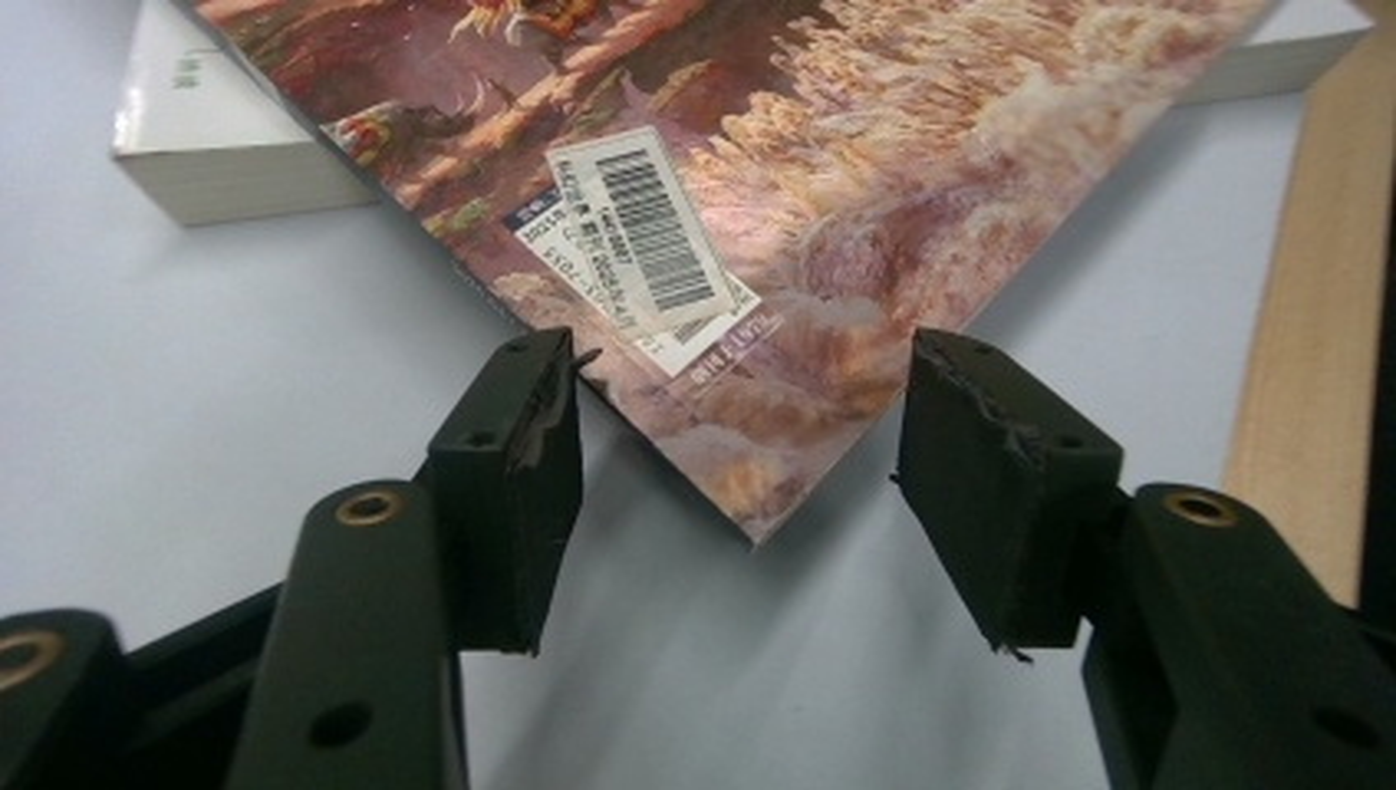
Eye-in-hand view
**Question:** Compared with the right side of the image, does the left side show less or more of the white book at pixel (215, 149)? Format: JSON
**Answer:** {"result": "more"}

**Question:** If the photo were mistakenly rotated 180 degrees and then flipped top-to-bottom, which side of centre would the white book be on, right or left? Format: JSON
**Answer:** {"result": "right"}

